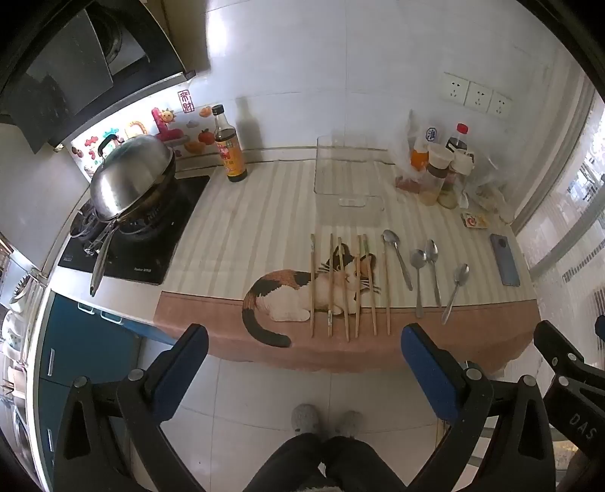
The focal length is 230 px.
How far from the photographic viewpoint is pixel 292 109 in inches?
21.99

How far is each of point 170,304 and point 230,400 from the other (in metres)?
0.838

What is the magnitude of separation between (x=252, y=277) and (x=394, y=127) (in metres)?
0.575

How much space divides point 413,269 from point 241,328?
0.380 m

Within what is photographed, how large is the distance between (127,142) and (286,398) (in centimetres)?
121.6

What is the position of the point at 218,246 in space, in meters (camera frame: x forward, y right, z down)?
(0.532, -0.208, -0.027)

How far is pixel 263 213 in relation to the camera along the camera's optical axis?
1.902ft

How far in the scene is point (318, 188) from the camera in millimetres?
570

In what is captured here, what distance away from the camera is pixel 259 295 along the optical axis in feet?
1.509

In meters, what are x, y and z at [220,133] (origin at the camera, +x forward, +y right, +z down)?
(0.524, -0.223, -0.331)

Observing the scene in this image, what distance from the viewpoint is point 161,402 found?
2.41 inches

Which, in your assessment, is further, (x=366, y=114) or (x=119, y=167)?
(x=366, y=114)

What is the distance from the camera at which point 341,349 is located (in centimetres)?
39.8

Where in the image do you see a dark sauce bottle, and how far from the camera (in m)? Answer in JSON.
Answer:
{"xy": [228, 148], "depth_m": 0.556}

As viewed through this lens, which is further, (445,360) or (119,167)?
(119,167)

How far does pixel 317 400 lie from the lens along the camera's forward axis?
97.5 centimetres

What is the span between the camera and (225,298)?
46.0 cm

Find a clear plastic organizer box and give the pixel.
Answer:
[346, 186]

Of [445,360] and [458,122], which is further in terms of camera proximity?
[458,122]
